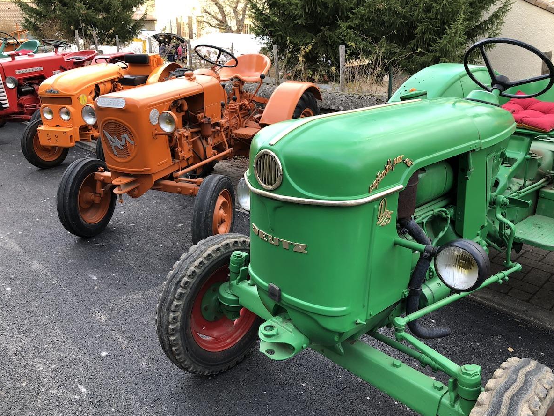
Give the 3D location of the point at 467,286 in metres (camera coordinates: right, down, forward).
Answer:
(0.70, 0.29, 1.73)

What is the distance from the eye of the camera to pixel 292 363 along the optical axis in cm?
278

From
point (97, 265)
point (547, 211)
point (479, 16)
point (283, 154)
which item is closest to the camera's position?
point (283, 154)

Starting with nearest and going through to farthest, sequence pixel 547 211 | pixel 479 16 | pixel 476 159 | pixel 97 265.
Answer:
pixel 476 159
pixel 547 211
pixel 97 265
pixel 479 16

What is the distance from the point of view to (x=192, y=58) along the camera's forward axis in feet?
39.0

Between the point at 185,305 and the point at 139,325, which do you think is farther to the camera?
the point at 139,325

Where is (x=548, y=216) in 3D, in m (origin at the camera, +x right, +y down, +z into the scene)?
(1.89, 0.06, 3.26)

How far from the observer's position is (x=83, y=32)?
1609cm

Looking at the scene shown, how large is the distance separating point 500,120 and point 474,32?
697 centimetres

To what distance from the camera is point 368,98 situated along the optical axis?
655 cm

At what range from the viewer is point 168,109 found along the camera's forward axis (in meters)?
4.17

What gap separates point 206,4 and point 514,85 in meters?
27.6

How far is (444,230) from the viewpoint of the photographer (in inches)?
88.5

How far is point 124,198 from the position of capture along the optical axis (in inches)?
221

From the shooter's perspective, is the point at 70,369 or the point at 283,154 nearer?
the point at 283,154

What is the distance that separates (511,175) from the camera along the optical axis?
118 inches

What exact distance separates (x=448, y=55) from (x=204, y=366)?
6.92m

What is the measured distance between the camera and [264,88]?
7.81 meters

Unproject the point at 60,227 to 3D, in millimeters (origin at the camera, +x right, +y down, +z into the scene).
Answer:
(-2206, 202, 4832)

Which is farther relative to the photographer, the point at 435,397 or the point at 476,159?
the point at 476,159

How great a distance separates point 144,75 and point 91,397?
5.05 metres

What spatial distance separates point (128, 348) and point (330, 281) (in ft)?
5.71

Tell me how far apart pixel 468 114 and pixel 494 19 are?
287 inches
